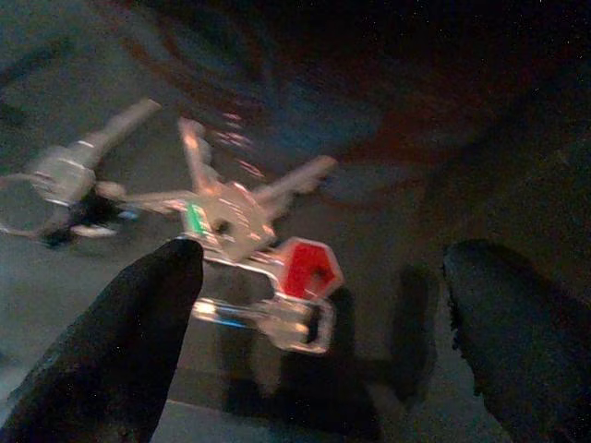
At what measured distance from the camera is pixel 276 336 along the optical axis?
117 millimetres

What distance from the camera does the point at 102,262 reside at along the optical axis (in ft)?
0.422

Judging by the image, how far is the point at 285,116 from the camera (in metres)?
0.138

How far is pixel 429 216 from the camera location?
0.421 ft

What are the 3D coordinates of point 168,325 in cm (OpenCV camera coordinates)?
(-2.6, 2.2, 7.8)

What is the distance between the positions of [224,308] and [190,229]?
2.9 cm

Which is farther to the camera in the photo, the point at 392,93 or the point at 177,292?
the point at 392,93

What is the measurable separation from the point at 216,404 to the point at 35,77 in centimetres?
14.2

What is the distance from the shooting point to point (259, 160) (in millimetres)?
136

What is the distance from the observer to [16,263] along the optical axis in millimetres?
131

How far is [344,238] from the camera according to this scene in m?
0.126

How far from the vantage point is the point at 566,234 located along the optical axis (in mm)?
121

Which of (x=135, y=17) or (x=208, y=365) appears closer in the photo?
(x=208, y=365)

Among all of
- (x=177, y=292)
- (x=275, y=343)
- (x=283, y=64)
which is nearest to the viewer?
(x=177, y=292)

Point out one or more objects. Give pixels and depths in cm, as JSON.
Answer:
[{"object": "keys", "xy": [232, 217], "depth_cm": 12.8}, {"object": "red tag", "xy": [309, 268], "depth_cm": 12.3}]

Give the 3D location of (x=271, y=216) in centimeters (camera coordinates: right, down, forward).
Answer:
(-0.8, 0.0, 12.8)

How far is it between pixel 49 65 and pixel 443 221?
16.3 cm

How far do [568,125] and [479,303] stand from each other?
0.089 meters
